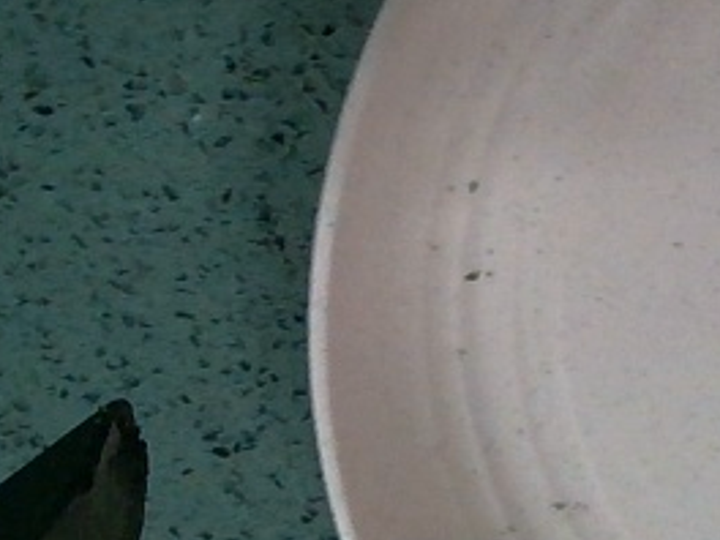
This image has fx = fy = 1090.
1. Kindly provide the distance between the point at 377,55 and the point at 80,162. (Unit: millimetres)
59
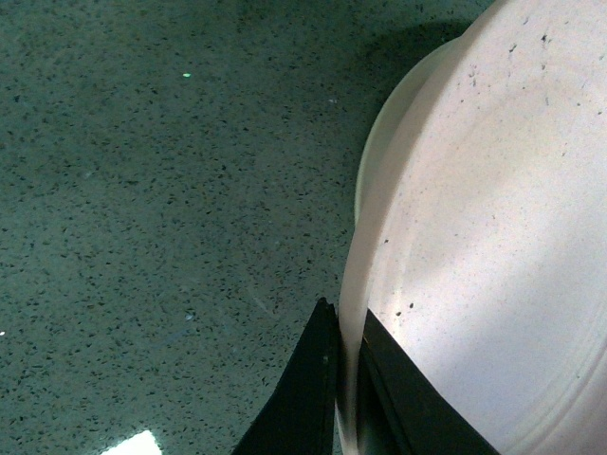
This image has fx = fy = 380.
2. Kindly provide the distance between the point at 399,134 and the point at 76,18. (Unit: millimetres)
198
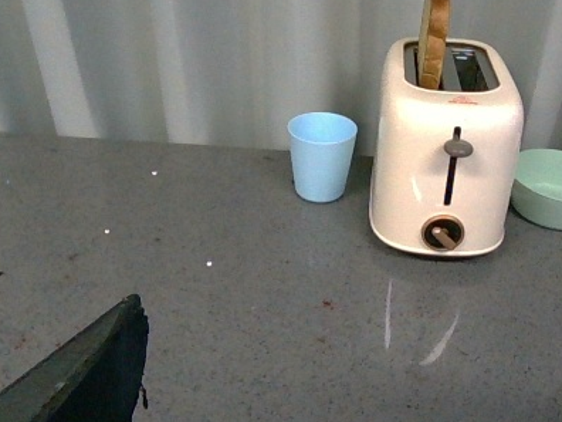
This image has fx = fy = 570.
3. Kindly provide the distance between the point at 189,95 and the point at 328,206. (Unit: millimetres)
239
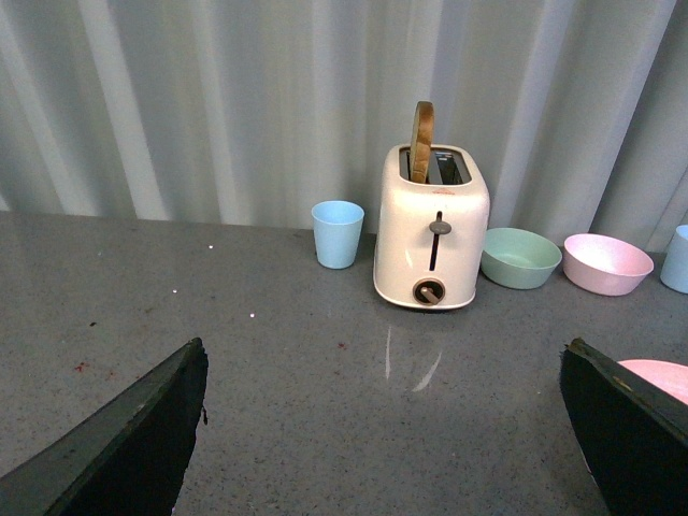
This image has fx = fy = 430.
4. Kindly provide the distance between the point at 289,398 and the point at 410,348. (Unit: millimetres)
153
